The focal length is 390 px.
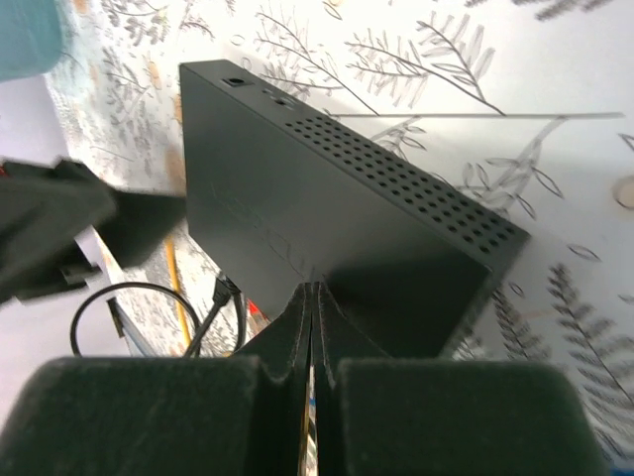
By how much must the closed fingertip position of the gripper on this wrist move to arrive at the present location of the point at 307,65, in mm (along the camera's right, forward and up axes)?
(-2, 1, 87)

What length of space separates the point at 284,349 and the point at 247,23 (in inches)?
5.76

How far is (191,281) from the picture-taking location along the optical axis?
0.340 meters

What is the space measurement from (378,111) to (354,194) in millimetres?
35

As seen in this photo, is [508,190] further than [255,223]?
No

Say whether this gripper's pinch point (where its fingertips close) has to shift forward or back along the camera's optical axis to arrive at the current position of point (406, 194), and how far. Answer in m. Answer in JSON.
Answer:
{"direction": "back", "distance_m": 0.035}

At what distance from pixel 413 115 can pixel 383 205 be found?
0.112ft

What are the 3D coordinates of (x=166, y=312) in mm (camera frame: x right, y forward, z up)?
(-173, 445, -81)

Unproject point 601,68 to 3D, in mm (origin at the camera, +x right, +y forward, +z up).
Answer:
(63, 85, 39)

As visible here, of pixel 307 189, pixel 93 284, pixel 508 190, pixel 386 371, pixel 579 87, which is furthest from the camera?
pixel 93 284

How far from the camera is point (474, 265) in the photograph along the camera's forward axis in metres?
0.099

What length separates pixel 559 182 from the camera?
3.93 inches

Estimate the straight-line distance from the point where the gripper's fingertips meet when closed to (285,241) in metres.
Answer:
0.024

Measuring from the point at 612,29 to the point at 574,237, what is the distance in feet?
0.159

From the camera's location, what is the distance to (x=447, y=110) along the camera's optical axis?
0.115 m

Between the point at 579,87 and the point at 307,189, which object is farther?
the point at 307,189

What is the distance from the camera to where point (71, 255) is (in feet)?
0.890

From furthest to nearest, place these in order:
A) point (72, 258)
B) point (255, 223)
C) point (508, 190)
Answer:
point (72, 258) > point (255, 223) > point (508, 190)

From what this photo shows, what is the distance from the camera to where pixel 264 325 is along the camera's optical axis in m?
0.259

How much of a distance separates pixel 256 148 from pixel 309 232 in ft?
0.128

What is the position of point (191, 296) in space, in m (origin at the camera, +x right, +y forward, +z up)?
(-0.115, 0.355, -0.049)

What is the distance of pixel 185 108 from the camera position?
18.0 centimetres

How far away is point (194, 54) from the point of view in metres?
0.208

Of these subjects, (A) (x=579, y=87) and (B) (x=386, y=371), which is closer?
(B) (x=386, y=371)

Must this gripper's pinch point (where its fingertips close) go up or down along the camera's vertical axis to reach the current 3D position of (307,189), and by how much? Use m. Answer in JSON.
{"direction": "up", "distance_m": 0.037}

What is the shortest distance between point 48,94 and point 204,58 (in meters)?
0.470

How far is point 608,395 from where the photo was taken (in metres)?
0.109
